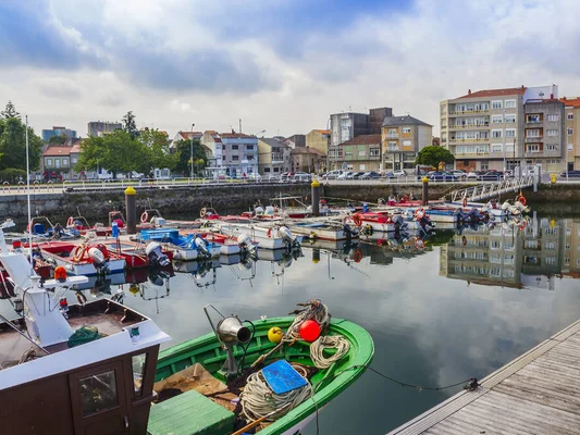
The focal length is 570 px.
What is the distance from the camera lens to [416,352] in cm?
1361

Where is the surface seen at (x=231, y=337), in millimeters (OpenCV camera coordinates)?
(-1062, 2175, 10247)

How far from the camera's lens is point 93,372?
22.7ft

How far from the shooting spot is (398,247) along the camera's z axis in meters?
31.2

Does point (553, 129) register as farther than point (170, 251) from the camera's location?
Yes

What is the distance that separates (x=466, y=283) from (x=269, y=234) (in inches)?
469

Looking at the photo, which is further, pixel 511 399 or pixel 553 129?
pixel 553 129

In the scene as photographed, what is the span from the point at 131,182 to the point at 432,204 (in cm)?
3146

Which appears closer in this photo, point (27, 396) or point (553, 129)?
point (27, 396)

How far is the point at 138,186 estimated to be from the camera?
5291 centimetres

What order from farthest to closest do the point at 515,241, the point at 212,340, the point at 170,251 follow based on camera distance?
the point at 515,241
the point at 170,251
the point at 212,340

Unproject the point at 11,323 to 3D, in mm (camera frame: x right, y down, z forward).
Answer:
(-3737, 1424, 7616)

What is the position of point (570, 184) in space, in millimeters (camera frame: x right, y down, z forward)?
(26289, -3106, 52905)

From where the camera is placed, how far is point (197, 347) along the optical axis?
35.6ft

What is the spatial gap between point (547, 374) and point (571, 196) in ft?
158

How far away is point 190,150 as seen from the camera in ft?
254

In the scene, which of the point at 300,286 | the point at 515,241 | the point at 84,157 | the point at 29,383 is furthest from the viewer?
the point at 84,157

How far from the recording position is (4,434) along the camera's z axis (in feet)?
20.9

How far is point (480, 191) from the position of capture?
173ft

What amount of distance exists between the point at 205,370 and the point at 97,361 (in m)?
3.68

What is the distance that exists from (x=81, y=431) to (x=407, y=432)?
4.24 metres

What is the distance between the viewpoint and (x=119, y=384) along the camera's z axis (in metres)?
7.10

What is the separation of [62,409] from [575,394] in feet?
24.5
